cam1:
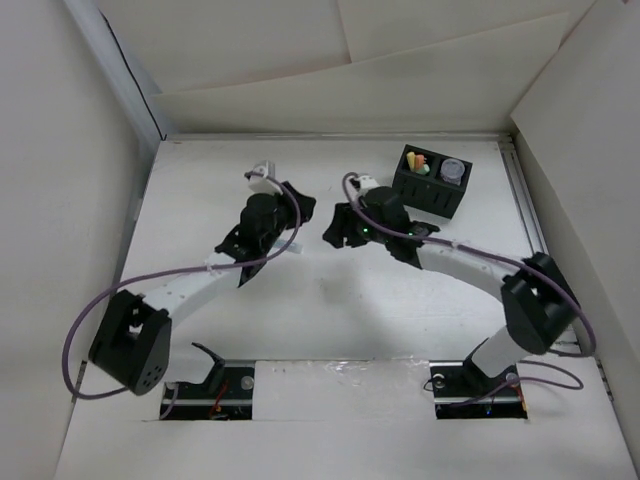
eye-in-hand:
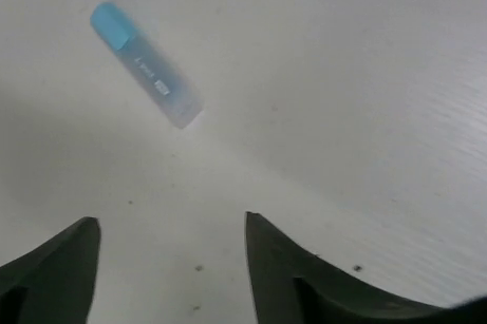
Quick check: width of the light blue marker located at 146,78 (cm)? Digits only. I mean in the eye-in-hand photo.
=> 2.7
